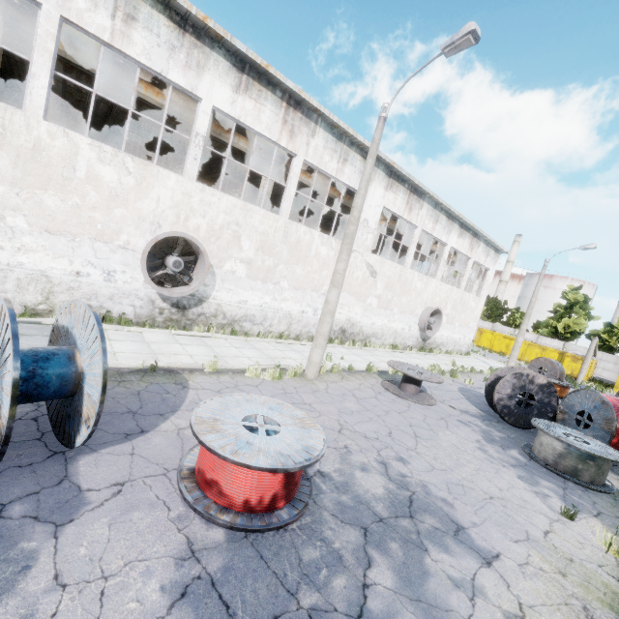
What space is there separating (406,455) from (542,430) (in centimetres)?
452

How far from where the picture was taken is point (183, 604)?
2906mm

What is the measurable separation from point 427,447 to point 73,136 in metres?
12.5

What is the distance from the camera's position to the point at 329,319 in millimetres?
10094

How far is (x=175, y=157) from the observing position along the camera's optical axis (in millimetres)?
26016

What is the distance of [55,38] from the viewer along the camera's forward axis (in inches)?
314

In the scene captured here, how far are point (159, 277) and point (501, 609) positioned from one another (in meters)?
11.8

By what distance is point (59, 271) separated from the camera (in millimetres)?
9172

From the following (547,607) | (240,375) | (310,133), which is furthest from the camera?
(310,133)

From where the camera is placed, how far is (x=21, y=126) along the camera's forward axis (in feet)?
26.2

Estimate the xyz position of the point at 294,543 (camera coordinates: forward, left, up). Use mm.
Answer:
(3885, 188, -2932)

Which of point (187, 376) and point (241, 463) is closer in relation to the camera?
point (241, 463)

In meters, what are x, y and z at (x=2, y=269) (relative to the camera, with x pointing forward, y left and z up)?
(8.42, 8.36, 1.09)

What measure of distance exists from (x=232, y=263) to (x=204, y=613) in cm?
1085

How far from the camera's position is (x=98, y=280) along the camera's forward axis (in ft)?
32.2

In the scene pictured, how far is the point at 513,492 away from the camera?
6531 millimetres

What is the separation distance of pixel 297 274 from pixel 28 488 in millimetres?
11853

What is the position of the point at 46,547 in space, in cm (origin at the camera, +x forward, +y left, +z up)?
(307, 260, -236)

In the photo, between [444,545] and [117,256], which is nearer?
[444,545]

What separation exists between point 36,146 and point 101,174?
58.3 inches

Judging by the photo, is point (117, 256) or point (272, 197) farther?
point (272, 197)

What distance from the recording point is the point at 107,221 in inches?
378

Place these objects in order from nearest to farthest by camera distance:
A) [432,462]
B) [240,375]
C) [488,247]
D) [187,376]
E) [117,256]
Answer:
[432,462] → [187,376] → [240,375] → [117,256] → [488,247]
